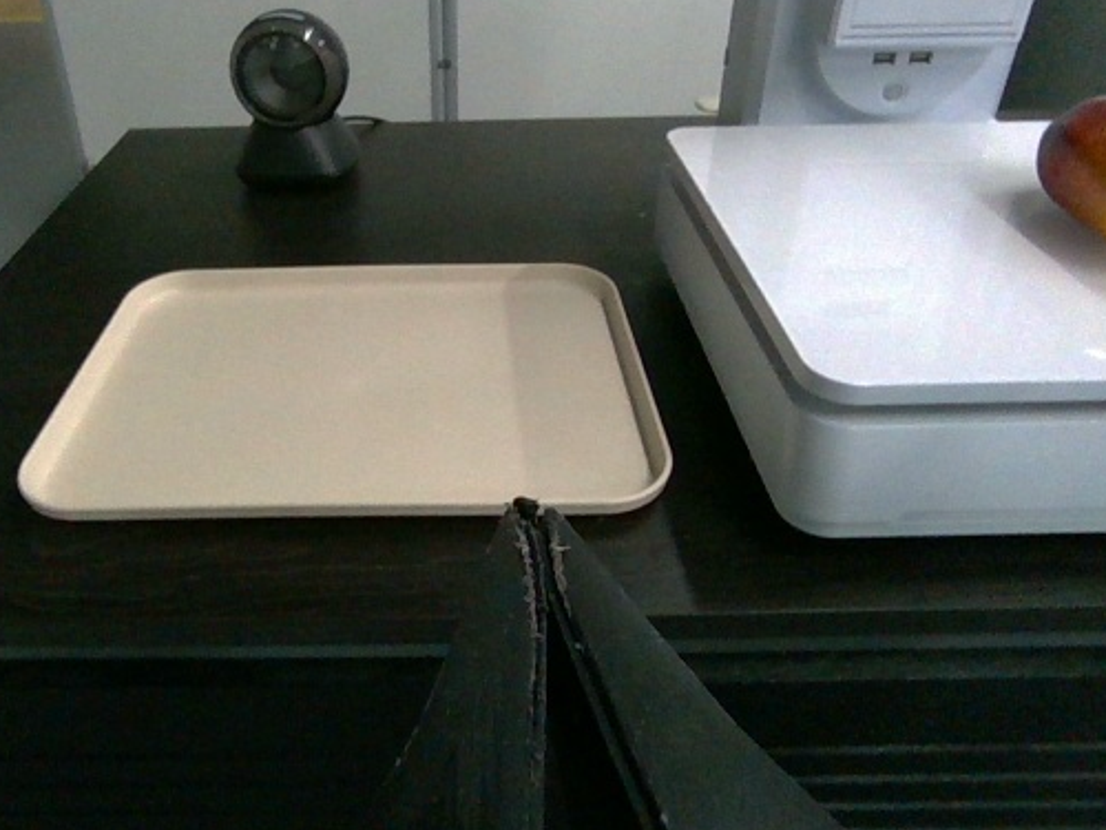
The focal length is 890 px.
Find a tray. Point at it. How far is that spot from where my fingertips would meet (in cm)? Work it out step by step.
Where the fingertips would meet: pixel (528, 526), depth ≈ 10.0 cm
Tray: pixel (304, 390), depth ≈ 47.9 cm
Ahead = object depth - fingertip depth = 47.9 - 10.0 = 37.9 cm
Right of the fingertips ≈ -8.7 cm
Down from the fingertips ≈ 1.3 cm
Distance = √(ahead² + right² + down²) = √(37.9² + (-8.7)² + 1.3²) = 38.9 cm
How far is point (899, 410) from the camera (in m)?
0.335
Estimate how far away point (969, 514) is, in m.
0.348
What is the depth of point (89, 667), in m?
0.358
